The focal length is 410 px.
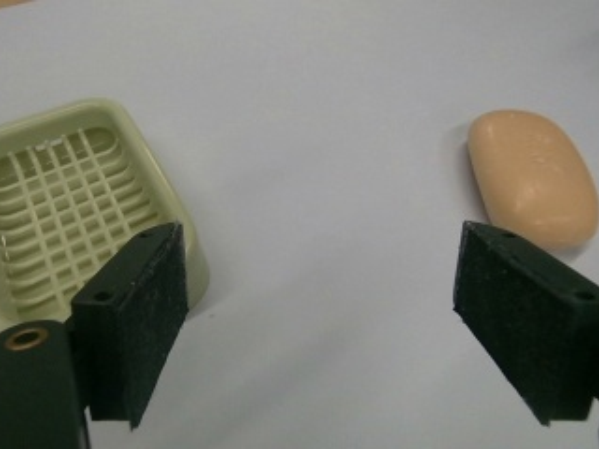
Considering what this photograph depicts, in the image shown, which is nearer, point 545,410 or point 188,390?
point 545,410

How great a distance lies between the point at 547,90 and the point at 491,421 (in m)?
0.236

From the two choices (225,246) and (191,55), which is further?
(191,55)

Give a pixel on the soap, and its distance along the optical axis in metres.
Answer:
(532, 176), 0.207 metres

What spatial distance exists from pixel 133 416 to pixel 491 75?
1.035 ft

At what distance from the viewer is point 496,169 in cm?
21.4

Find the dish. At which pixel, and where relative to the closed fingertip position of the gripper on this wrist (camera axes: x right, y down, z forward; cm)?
(70, 216), offset (-11.3, -1.2, 7.3)

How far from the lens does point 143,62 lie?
0.284m

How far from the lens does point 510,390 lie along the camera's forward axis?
6.63 inches

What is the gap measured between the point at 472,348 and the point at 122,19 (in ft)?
1.102

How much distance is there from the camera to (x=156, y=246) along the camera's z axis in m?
0.085

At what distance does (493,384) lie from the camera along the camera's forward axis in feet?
0.557

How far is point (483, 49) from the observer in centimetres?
31.8

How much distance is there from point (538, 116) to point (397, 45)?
123mm

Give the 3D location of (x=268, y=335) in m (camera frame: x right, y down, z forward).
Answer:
(-0.014, 0.048, 0.175)

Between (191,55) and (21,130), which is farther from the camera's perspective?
(191,55)

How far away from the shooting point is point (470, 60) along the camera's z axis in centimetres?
30.8

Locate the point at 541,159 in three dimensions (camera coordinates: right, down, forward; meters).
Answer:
(0.123, -0.033, 0.213)

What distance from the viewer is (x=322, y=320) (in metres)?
0.181
